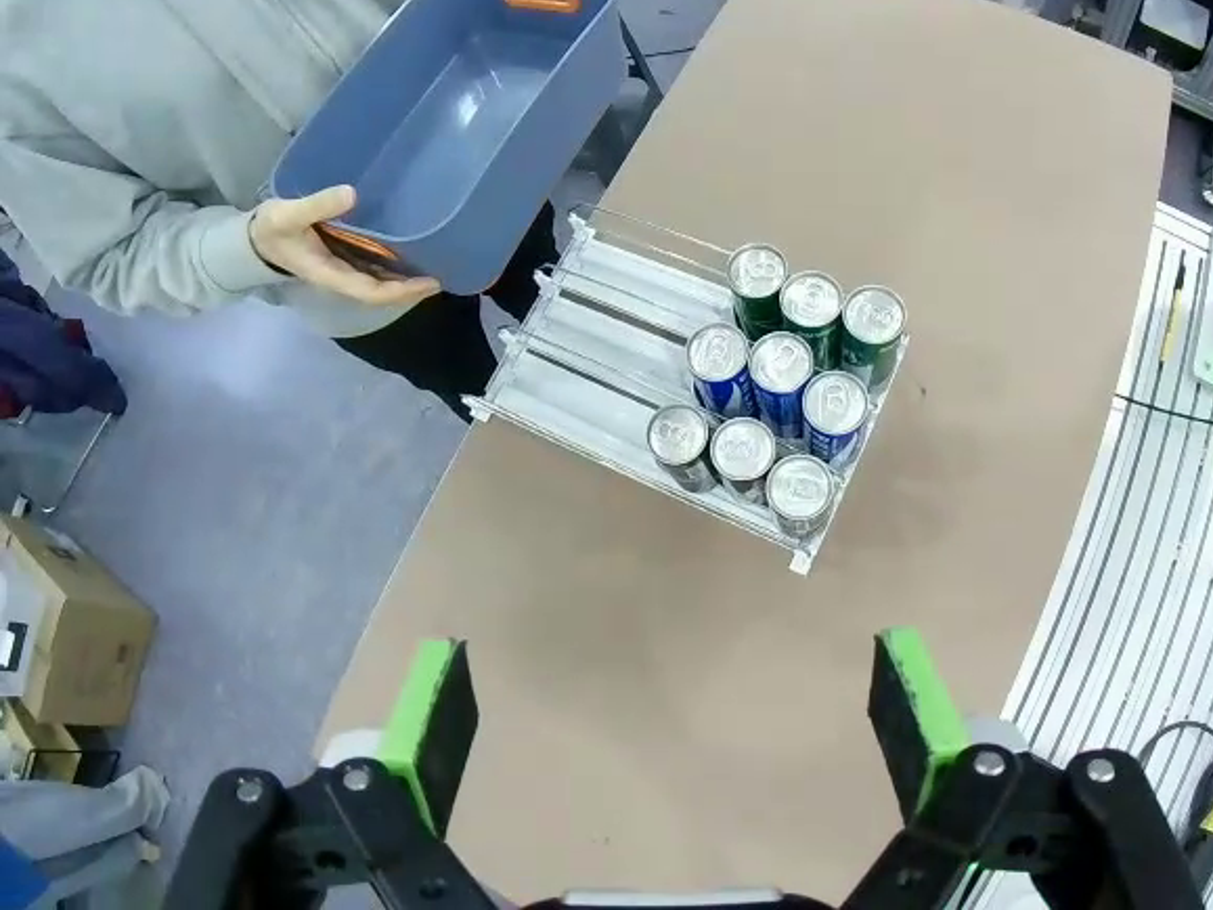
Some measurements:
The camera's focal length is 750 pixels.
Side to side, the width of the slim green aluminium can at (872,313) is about 5 cm.
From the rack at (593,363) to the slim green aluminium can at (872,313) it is 30 cm.
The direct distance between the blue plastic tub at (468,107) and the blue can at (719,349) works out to 32 cm.
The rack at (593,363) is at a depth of 77 cm.
